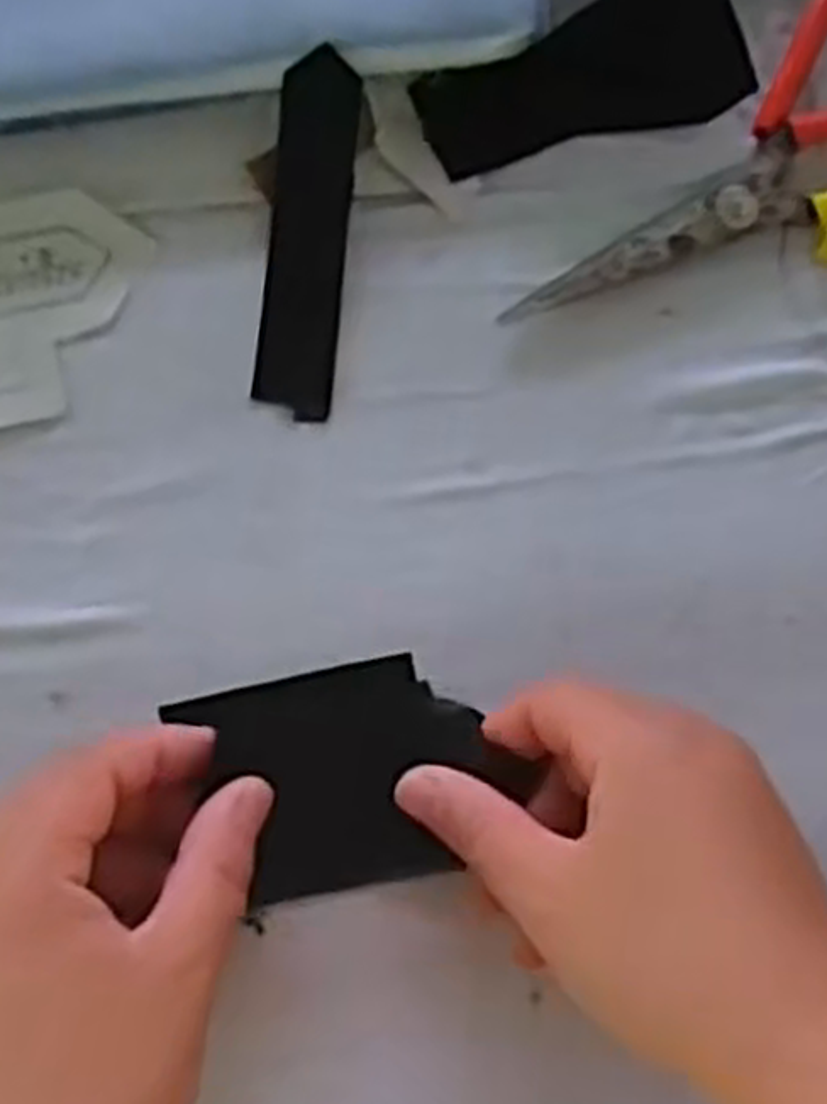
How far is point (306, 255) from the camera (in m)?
0.359
